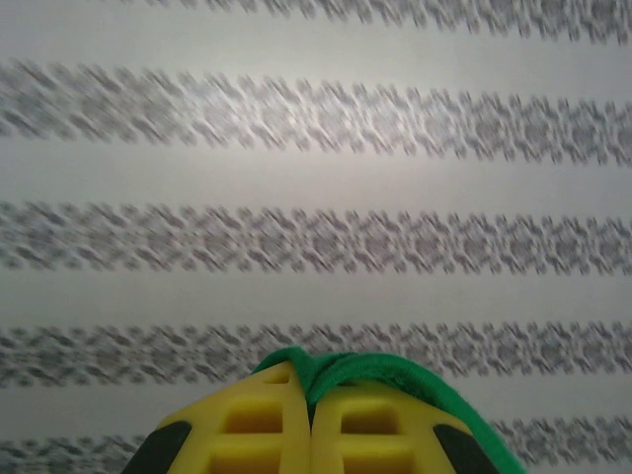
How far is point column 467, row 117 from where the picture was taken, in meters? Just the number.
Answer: 0.434
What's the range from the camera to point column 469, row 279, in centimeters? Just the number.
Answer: 46.7
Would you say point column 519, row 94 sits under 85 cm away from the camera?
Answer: yes
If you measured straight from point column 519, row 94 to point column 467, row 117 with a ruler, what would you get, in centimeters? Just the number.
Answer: 6.7
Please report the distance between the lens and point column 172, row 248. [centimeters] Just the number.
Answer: 42.0
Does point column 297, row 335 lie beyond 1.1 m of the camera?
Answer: no
